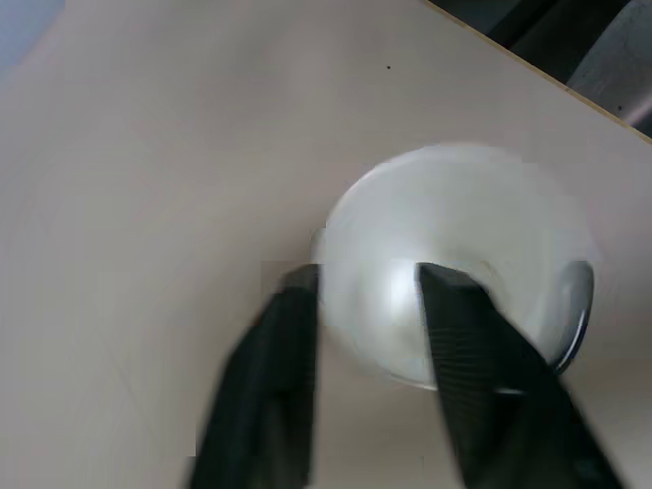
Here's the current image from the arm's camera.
[request] What's the distance to point (464,299) from the camera position (inches)?
[reply] Roughly 3.1 in.
[request] What depth does the camera see point (488,46) at (inches)?
[reply] 11.0 in or so.
[request] I need to know: is point (468,30) over 7 in from the camera? Reply YES or NO.
[reply] YES
[request] Assess if point (271,303) is at a larger distance from the camera than point (564,106). Reply YES or NO.
[reply] NO
[request] In three-dimensional space, how far apart are point (464,299) and point (468,30) (inches)?
[reply] The distance is about 10.9 in.
